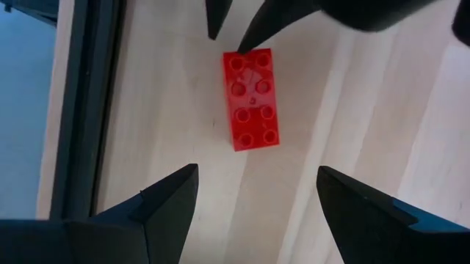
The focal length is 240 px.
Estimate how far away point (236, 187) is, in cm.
18.0
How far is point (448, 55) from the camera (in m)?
0.19
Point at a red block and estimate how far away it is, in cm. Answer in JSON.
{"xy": [250, 92], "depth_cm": 15.2}
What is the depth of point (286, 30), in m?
0.16
